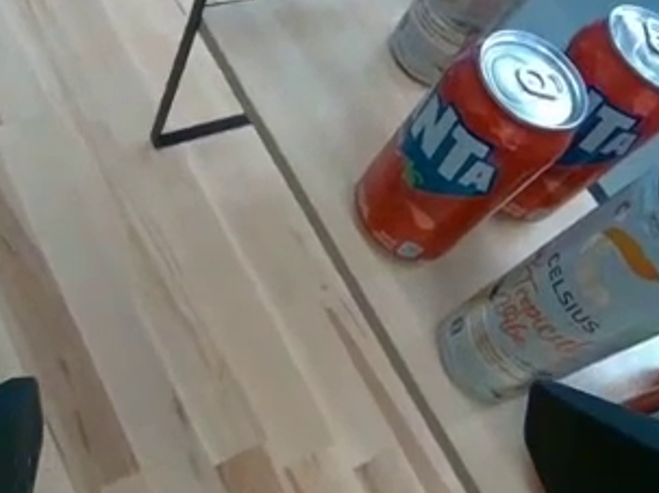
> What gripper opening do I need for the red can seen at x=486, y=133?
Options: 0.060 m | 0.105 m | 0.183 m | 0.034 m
0.060 m
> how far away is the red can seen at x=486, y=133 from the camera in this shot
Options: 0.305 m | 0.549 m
0.305 m
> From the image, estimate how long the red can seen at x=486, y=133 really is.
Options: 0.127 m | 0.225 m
0.127 m
